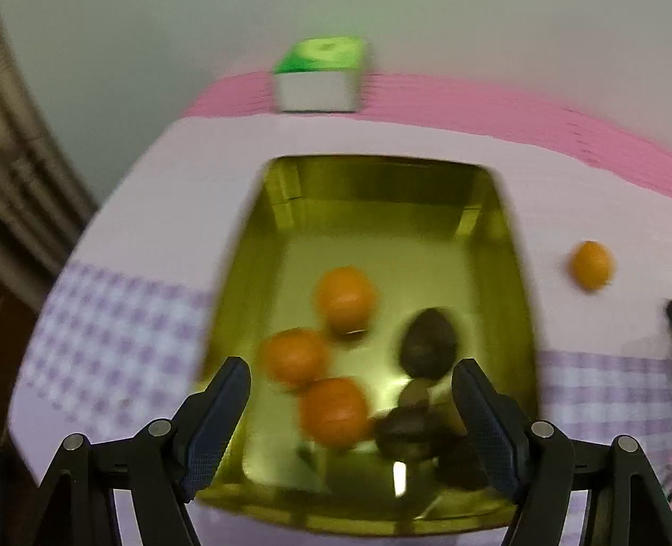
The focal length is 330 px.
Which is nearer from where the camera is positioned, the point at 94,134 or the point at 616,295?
the point at 616,295

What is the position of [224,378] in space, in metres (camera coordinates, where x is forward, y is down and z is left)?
(0.093, 0.032, 0.035)

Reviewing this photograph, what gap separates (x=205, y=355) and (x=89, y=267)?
20.6 cm

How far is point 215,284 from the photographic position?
233 mm

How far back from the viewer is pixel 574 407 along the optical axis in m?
0.162

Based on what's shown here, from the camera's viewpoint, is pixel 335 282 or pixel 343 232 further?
pixel 343 232

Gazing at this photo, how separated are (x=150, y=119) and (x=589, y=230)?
769 mm

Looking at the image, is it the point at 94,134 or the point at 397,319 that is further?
the point at 94,134

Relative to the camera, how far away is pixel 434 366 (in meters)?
0.169

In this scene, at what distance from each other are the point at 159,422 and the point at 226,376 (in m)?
0.027

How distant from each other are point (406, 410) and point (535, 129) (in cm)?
37.8

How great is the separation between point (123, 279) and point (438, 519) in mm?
295

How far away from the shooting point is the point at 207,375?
6.21 inches

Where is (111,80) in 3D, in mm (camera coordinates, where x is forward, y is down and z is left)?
(471, -398, 473)

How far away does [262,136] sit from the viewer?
0.338 meters

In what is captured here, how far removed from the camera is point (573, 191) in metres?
0.269

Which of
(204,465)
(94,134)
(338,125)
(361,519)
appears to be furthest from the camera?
(94,134)

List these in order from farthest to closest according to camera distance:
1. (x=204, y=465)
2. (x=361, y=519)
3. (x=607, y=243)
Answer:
(x=607, y=243)
(x=361, y=519)
(x=204, y=465)

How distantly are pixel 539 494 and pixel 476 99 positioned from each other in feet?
1.479

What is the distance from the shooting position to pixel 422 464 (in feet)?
0.519

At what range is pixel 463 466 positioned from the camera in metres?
0.133

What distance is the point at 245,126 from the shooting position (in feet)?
1.168

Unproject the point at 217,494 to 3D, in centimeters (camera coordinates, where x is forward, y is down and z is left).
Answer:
(13.9, 11.9, 6.6)
